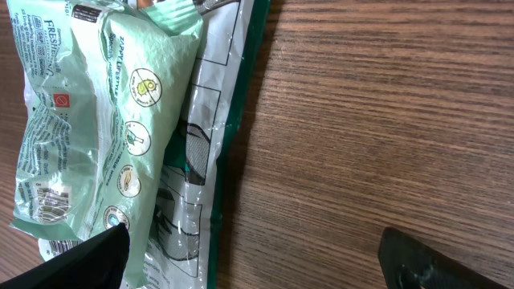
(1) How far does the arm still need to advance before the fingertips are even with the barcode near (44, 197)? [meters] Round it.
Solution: 0.03 m along the approach axis.
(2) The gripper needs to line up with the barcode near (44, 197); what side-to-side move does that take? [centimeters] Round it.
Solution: Close to 10 cm left.
